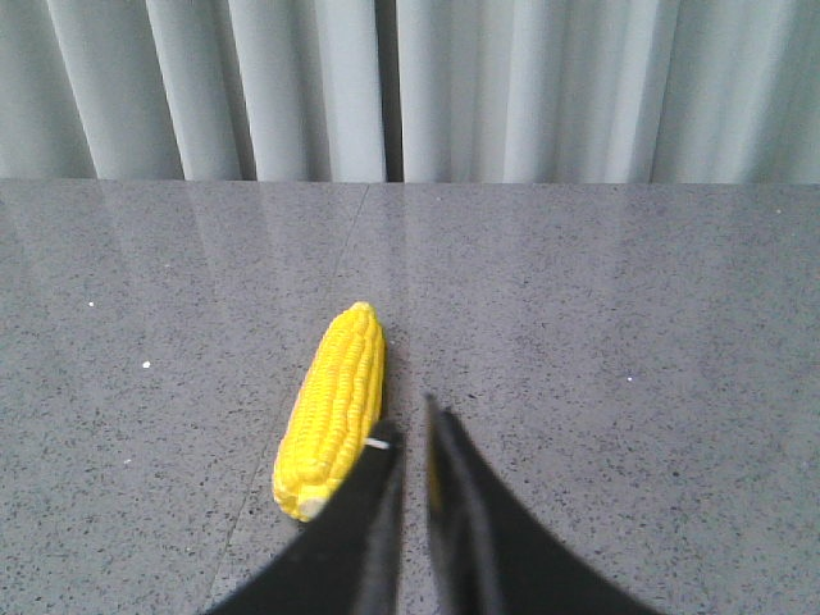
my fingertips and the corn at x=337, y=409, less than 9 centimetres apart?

nope

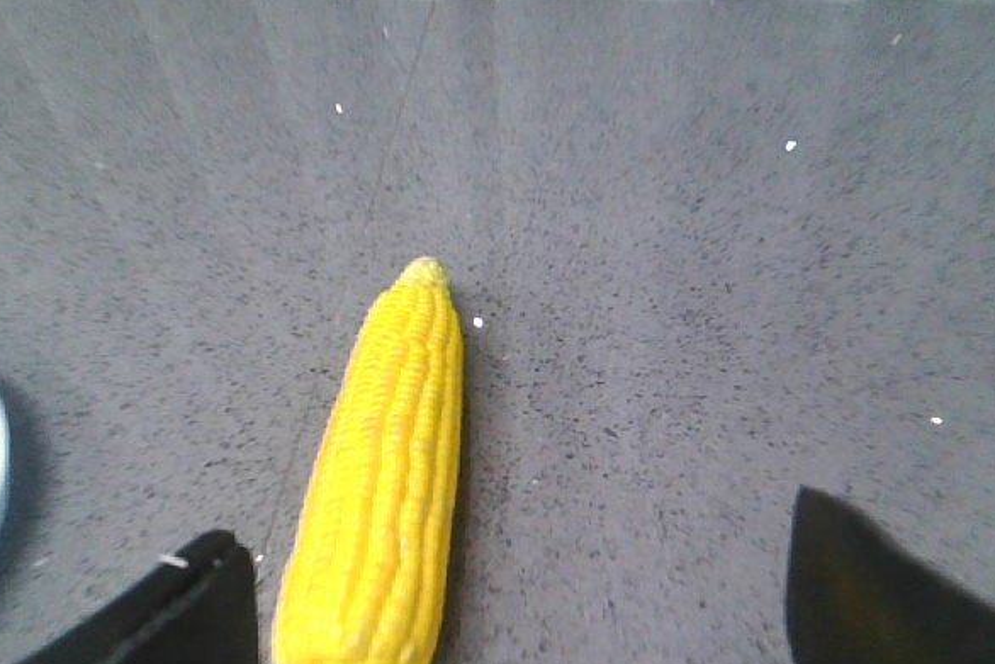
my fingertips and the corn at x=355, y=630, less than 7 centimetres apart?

nope

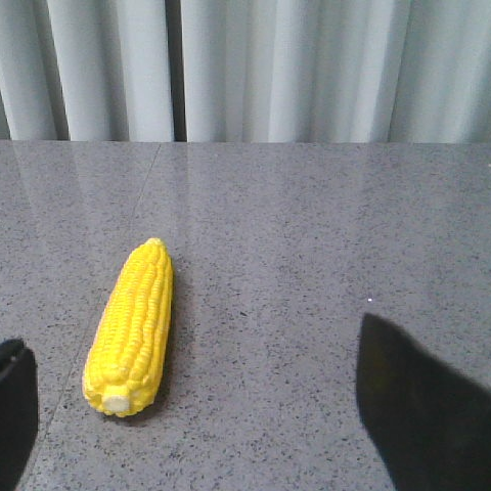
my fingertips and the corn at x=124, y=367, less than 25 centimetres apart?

yep

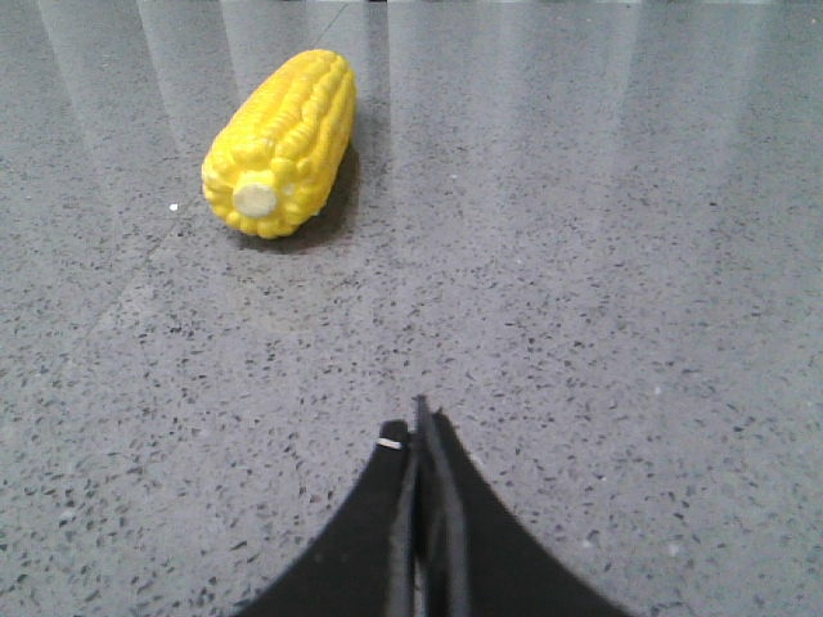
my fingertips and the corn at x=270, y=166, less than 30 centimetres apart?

yep

